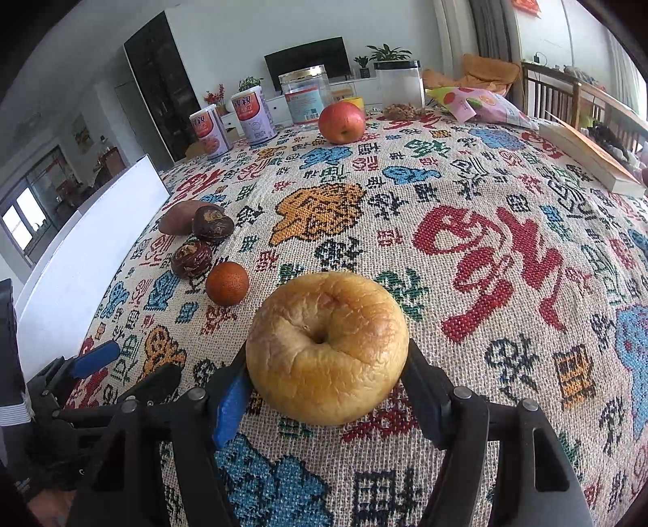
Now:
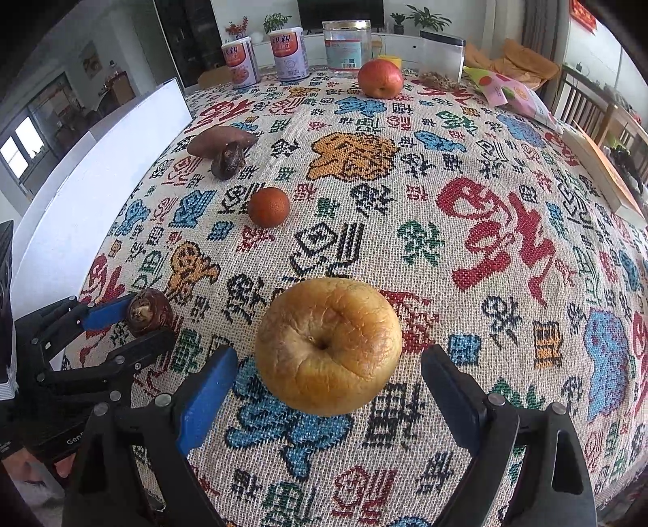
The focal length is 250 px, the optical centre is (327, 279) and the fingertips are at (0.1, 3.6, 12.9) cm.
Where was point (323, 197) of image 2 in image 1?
[286, 263]
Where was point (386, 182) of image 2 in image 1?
[354, 232]
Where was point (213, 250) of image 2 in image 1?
[180, 334]
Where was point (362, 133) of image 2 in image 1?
[327, 184]
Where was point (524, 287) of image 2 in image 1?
[535, 316]
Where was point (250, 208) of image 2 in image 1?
[208, 287]
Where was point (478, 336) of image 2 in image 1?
[485, 395]
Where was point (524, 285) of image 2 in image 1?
[534, 314]
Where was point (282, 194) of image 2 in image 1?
[239, 268]
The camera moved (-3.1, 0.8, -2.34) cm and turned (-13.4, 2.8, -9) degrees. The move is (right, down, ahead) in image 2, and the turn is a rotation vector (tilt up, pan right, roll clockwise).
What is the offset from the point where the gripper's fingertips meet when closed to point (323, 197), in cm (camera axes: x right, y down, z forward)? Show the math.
Same point in image 1: (286, 263)
Lens distortion: small
With the camera's turn undone = (286, 263) rotated by (13.4, -2.8, 9) degrees = (279, 194)
Shift in x = 279 - 323 = -44 px
Pixels from centre = 279 - 327 = -48 px
Depth = (focal length · move right - pixels from centre · move ahead) / shift = (250 · (-3.1) - (-48) · (-2.34)) / (-44) = (-775 - 112.32) / (-44) = -887.32 / (-44) = 20.2 cm
Right of the camera ≈ -0.3 cm
Down from the camera ≈ -6.8 cm
Offset = (right, down, depth) - fingertips = (-0.3, -6.8, 20.2) - (0.1, 3.6, 12.9) = (-0.4, -10.4, 7.3) cm
Is that point where the fingertips would close? no
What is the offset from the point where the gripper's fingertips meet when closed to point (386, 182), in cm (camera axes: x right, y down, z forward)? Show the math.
Same point in image 1: (354, 232)
Lens distortion: too large to triangulate
Depth ≈ 20.2 cm
Right of the camera ≈ 5.2 cm
Down from the camera ≈ -8.4 cm
Offset = (right, down, depth) - fingertips = (5.2, -8.4, 20.2) - (0.1, 3.6, 12.9) = (5.1, -12.0, 7.3) cm
Is that point where the fingertips would close? no
